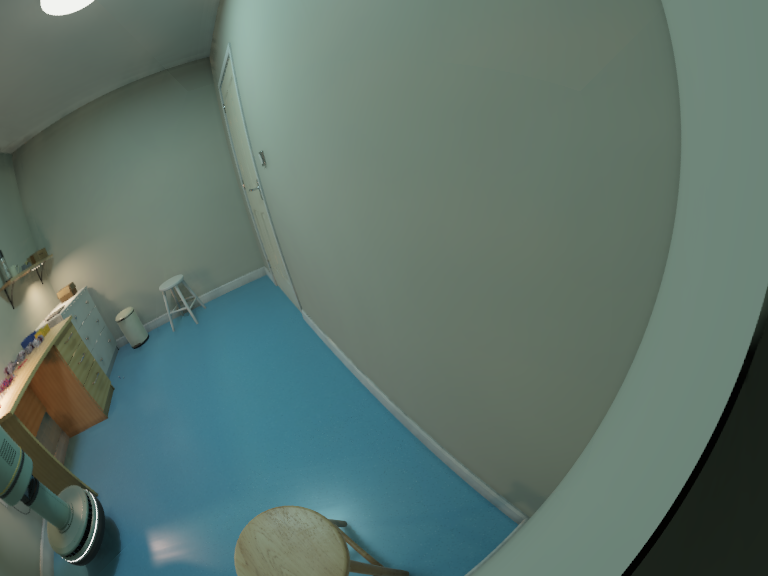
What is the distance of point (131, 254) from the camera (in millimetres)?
2148

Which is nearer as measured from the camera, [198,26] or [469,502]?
[469,502]

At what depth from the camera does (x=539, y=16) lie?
19.7 centimetres

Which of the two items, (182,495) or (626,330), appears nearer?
(626,330)

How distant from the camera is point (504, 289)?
1.506 feet

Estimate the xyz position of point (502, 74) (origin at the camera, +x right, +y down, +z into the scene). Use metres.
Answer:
(0.154, -0.277, 0.284)

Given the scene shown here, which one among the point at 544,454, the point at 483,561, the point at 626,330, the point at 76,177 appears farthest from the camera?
the point at 76,177

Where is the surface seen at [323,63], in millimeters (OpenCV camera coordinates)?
(-155, -573, 577)

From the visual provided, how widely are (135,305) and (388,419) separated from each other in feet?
9.476

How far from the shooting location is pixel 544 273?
0.379 m

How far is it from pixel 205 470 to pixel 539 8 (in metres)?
1.857

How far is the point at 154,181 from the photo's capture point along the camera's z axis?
2.089 metres

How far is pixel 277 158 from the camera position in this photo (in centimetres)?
117.5

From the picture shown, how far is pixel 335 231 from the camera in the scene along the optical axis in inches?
37.55

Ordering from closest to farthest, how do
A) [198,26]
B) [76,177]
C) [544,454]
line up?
[544,454], [198,26], [76,177]

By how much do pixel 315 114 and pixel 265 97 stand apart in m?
0.536

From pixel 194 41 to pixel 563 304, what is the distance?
10.137 ft

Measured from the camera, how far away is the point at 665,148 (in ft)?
0.557

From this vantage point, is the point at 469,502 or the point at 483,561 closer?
the point at 483,561

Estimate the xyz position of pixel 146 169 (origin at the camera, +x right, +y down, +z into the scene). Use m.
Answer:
(-2.310, -1.153, 1.996)

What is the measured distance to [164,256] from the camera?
2.380 meters

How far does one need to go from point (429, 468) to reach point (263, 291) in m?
2.326

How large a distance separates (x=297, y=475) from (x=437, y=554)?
672 millimetres
